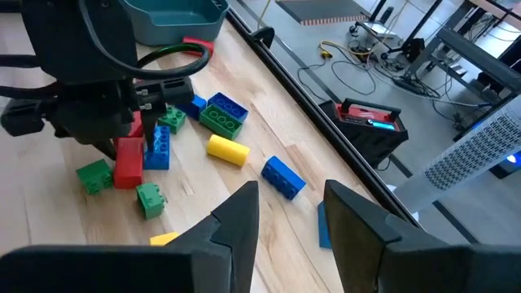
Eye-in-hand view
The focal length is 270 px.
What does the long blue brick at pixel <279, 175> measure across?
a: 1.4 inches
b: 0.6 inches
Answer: a
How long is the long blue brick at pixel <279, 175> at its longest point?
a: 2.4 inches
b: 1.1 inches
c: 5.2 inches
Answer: a
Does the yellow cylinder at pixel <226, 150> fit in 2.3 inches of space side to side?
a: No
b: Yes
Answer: b
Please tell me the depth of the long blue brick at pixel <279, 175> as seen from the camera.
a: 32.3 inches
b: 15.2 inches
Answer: b
